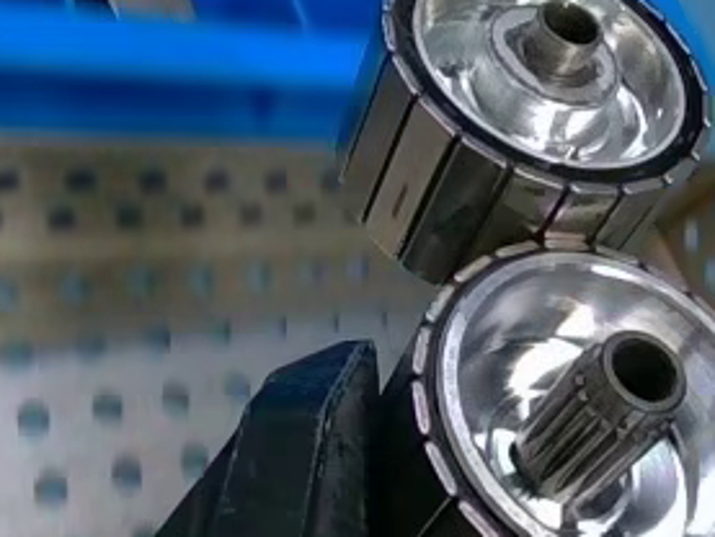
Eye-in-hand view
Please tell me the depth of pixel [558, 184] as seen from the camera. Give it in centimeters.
~9.6 cm
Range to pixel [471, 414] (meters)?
~0.084 m
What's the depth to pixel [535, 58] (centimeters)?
~10.0 cm
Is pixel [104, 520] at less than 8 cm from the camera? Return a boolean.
false
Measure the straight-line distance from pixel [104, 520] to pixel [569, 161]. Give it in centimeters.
~13.7 cm
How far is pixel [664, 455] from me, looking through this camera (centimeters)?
~8.2 cm
